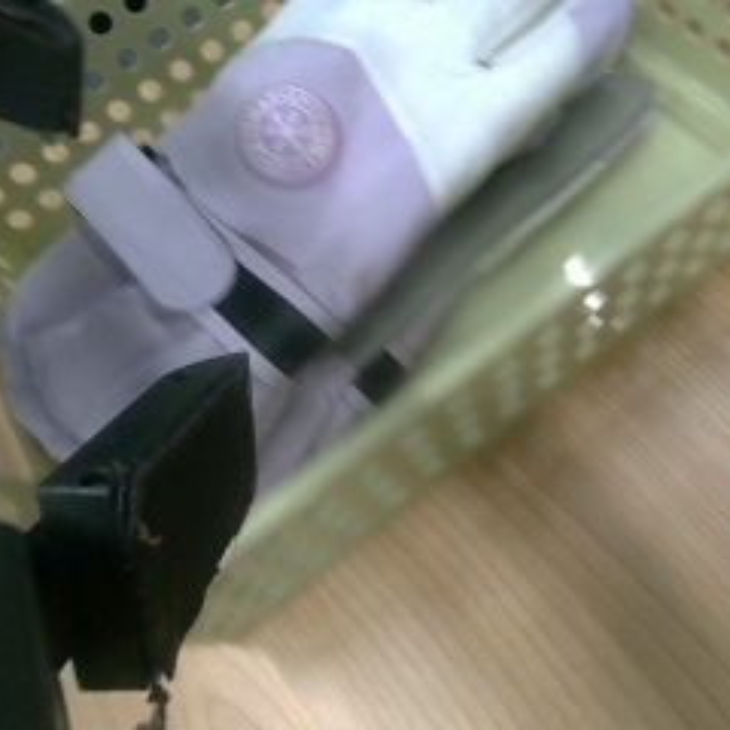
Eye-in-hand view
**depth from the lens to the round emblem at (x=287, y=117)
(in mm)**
189 millimetres.

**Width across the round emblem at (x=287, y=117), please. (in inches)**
1.1 inches.

